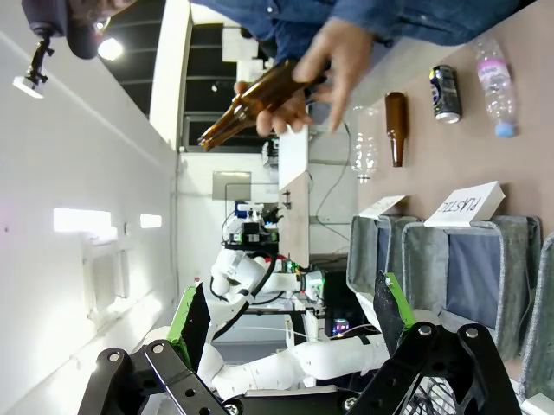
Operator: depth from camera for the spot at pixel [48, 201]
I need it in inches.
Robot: 69 inches.
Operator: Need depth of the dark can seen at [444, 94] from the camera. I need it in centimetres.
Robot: 53 centimetres.
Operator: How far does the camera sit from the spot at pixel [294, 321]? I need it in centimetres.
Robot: 216 centimetres.
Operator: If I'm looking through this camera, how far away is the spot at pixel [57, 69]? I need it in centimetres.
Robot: 172 centimetres.
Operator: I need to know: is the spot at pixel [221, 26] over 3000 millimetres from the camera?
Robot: Yes.
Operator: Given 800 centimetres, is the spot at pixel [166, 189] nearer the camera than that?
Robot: Yes.
